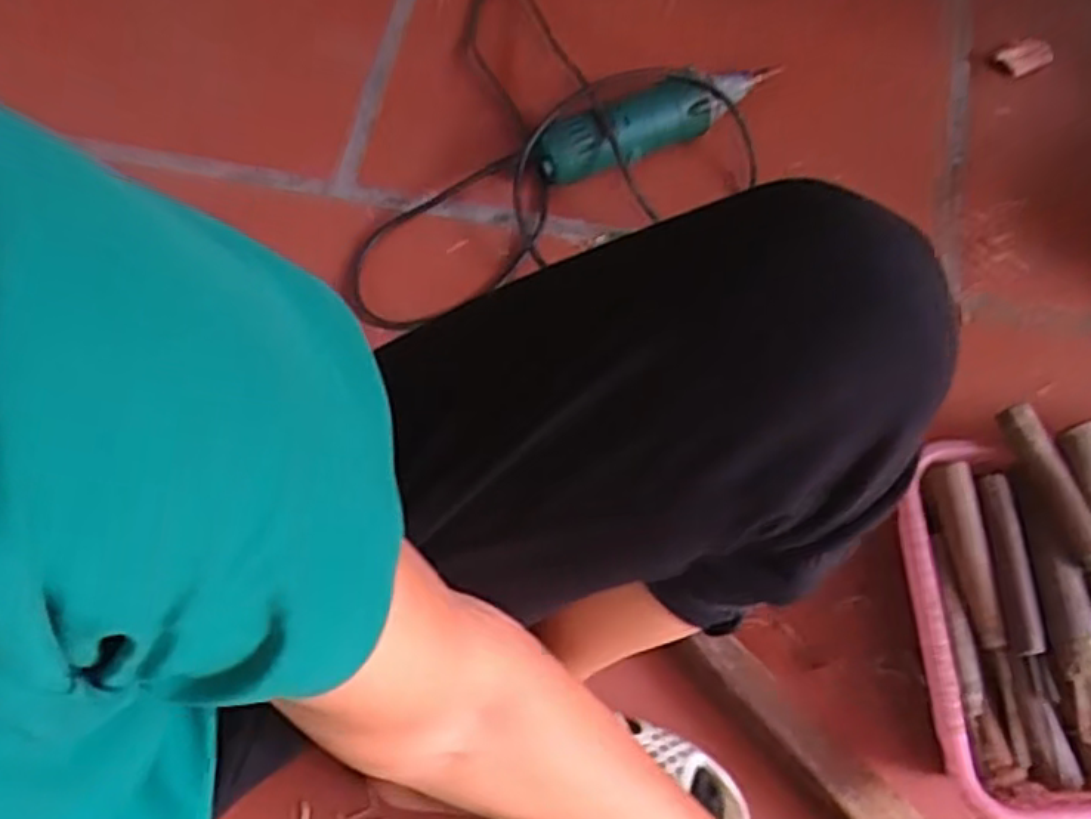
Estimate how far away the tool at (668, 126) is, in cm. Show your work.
Edges: (531, 159), (778, 68)
Physical span across the view ≈ 21.5 cm
Span in pixels = √((778 − 531)² + (159 − 68)²) = 263 px
Focal length ≈ 910 px
Distance = focal length × physical span ÷ span in pixels = 910 × 21.5 ÷ 263 = 74.4 cm
